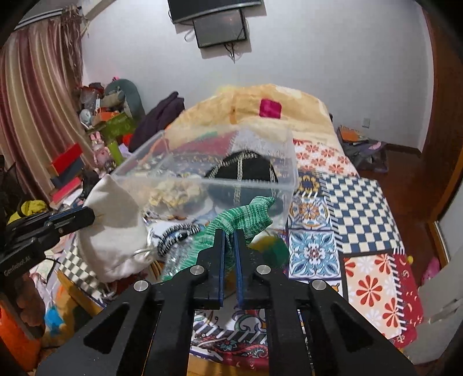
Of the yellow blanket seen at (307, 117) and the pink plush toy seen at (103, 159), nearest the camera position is the yellow blanket.
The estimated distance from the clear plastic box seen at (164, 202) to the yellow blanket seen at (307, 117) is 62 centimeters.
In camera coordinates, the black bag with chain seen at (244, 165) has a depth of 26 centimeters.
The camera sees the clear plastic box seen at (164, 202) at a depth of 24 centimeters.
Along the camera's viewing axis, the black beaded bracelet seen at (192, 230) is 21 centimeters out.
